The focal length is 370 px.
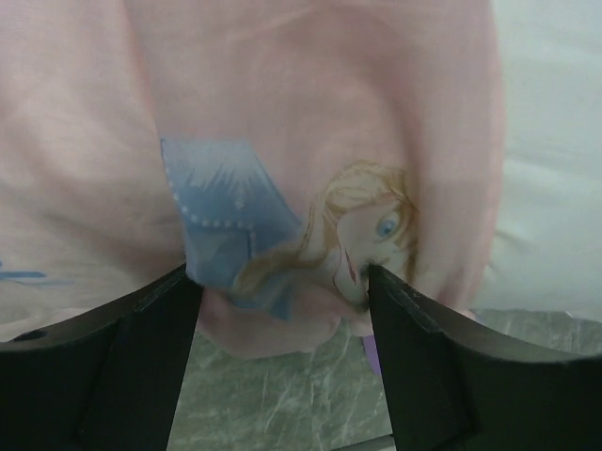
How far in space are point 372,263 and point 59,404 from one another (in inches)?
4.35

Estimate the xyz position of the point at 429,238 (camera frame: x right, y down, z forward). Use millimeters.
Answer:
(50, 4, 143)

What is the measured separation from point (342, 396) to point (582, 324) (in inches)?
12.46

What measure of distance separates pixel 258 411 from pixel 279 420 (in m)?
0.021

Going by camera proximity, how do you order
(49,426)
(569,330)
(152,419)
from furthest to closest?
1. (569,330)
2. (152,419)
3. (49,426)

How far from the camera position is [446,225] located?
0.140 m

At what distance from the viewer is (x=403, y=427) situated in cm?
10.0

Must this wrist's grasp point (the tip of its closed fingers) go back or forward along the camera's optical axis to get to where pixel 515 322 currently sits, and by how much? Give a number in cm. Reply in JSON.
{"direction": "forward", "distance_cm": 23.9}

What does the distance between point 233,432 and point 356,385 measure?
109 mm

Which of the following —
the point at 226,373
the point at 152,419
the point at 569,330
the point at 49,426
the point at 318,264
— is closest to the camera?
the point at 49,426

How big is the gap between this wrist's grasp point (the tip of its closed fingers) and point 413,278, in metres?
0.053

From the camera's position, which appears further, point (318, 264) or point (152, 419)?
point (318, 264)

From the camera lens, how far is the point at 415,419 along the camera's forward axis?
3.53 inches

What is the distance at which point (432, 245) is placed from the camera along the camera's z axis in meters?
0.144

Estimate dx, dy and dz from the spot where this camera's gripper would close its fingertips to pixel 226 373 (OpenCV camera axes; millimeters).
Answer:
(-50, 93, 130)

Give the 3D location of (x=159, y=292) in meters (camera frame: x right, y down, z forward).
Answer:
(-0.042, 0.019, 0.109)

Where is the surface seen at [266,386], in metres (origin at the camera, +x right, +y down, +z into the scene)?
(-0.026, 0.126, 0.291)

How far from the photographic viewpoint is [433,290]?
0.506 ft

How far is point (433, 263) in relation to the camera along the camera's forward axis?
14.8 centimetres

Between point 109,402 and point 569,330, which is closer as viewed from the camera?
point 109,402

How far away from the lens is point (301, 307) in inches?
6.04

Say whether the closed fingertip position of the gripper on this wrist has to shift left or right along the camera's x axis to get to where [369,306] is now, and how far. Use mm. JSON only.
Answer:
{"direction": "right", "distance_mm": 35}

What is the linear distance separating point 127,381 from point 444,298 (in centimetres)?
12.4

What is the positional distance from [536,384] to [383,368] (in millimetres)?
80

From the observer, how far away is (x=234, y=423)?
0.927ft

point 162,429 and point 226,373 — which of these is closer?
point 162,429

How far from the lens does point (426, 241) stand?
144 millimetres
